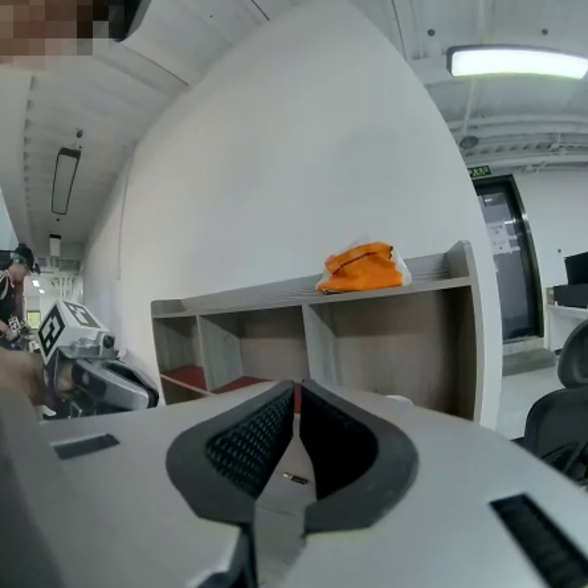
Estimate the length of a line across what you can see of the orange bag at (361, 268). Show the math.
Physical size ≈ 8.0 cm
Edge pixels: (359, 245), (364, 291)
Size in the image = √((364 − 359)² + (291 − 245)²) = 46 px
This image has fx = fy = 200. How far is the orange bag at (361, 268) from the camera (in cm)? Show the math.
Distance from the camera = focal length × physical size ÷ size in the image = 200 × 8.0 ÷ 46 = 34.8 cm
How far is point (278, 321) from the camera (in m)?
0.52
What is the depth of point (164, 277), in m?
0.80
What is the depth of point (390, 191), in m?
0.39
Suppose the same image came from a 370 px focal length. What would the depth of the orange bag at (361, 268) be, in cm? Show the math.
Distance from the camera = focal length × physical size ÷ size in the image = 370 × 8.0 ÷ 46 = 64.3 cm
